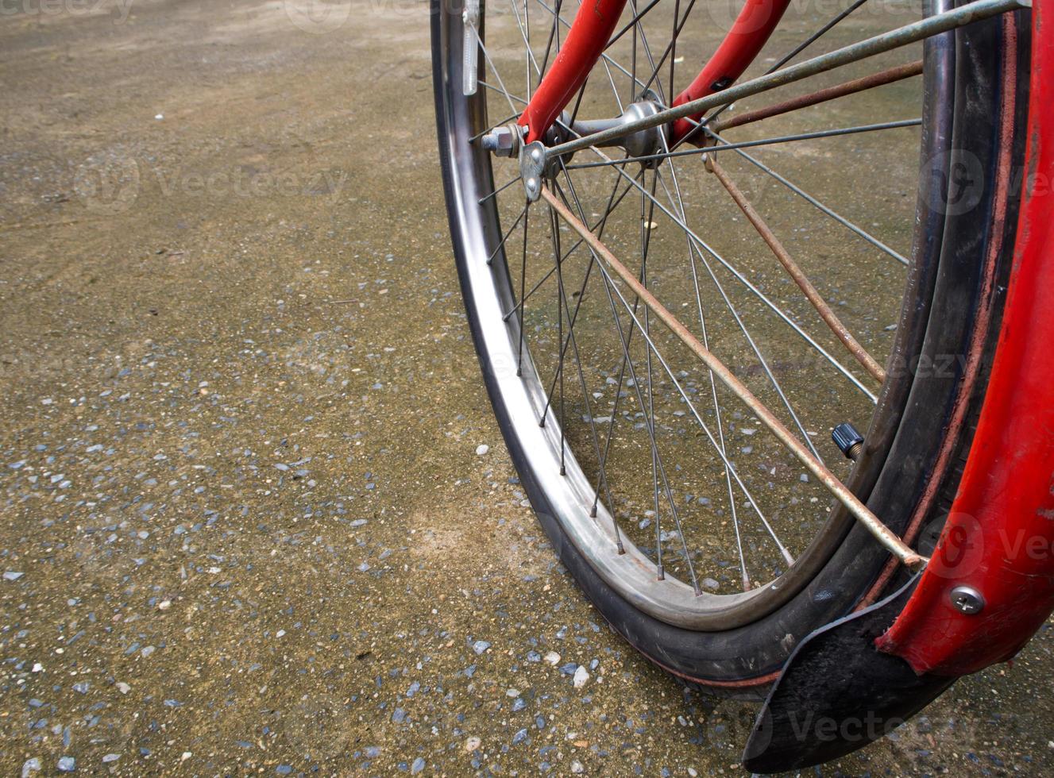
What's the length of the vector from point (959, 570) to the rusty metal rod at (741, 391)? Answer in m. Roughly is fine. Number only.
0.13
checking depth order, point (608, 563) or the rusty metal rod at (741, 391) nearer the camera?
rusty metal rod at (741, 391)
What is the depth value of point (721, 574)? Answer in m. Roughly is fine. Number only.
0.78
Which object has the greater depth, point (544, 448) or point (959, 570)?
point (544, 448)
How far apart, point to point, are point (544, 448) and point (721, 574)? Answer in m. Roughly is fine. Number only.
0.15
